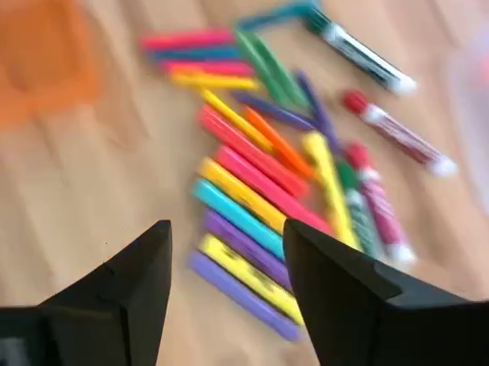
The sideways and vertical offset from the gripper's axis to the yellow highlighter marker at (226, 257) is 1 cm right and 11 cm down.
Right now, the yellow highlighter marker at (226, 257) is 19 cm from the gripper tips.
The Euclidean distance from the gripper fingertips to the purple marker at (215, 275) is 20 cm.
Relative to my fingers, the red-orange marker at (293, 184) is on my right.
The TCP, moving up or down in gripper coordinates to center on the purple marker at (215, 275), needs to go 13 cm down.
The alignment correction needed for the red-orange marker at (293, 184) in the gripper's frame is 7 cm right and 5 cm down.
